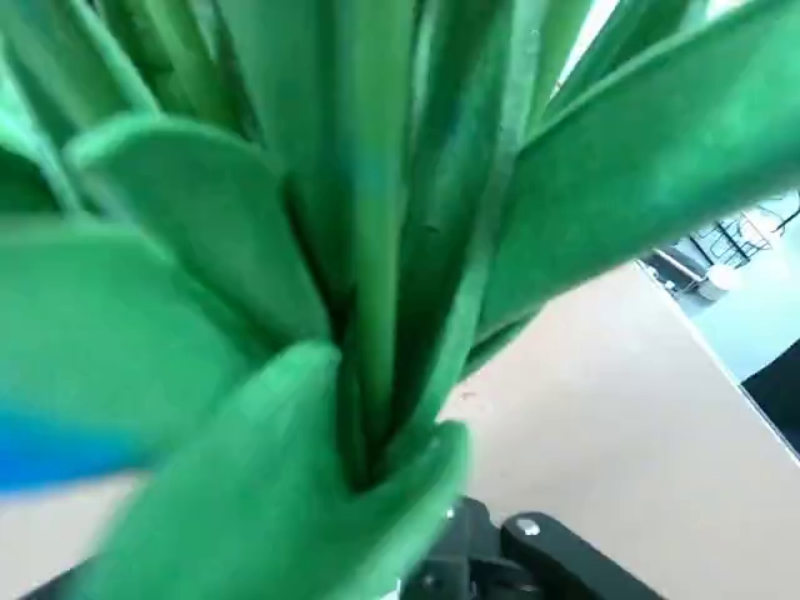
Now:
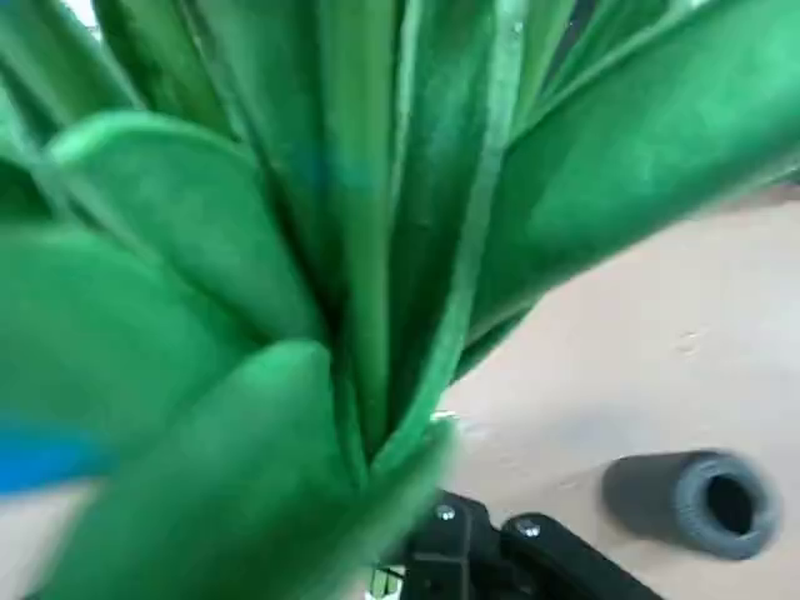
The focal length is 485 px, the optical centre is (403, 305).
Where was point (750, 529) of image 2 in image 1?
out of view
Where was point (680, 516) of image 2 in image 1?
out of view
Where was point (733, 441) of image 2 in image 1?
[541, 473]
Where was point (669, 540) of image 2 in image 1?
out of view
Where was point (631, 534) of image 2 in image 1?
out of view
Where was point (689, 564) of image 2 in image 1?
out of view
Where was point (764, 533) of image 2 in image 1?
out of view
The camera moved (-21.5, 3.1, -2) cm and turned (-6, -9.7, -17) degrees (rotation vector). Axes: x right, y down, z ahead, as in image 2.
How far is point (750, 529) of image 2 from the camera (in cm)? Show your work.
Match in image 1: out of view, so can't triangulate
Estimated depth ≈ 41.2 cm
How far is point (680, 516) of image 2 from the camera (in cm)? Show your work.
Match in image 1: out of view, so can't triangulate
Estimated depth ≈ 41.6 cm
